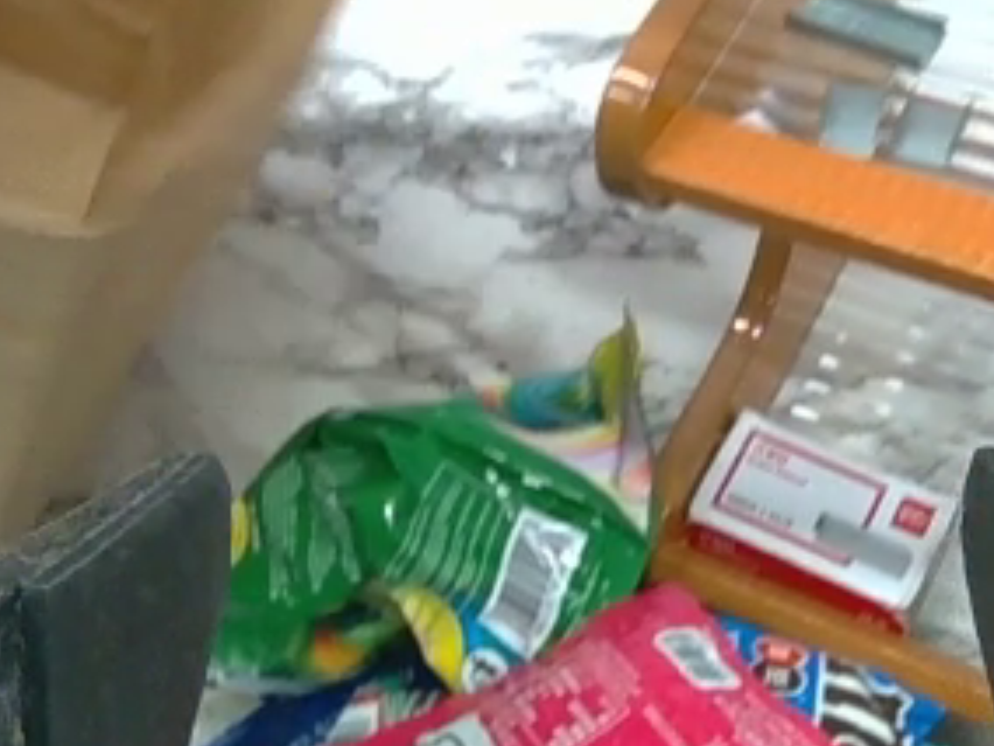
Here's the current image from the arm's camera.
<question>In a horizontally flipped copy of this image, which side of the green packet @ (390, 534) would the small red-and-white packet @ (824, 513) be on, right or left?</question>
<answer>Left.</answer>
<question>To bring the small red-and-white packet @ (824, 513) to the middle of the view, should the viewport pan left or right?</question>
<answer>Right.</answer>
